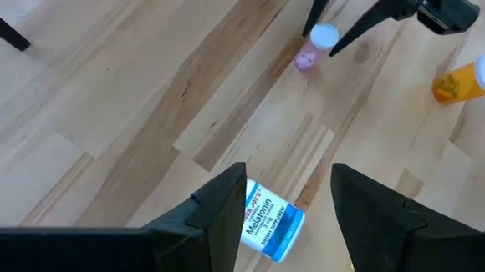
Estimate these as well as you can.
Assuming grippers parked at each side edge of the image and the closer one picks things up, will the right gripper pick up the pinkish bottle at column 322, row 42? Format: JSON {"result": "yes"}
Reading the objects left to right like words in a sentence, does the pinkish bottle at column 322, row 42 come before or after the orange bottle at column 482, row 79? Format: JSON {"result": "before"}
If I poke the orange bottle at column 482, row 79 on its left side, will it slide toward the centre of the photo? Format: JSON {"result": "no"}
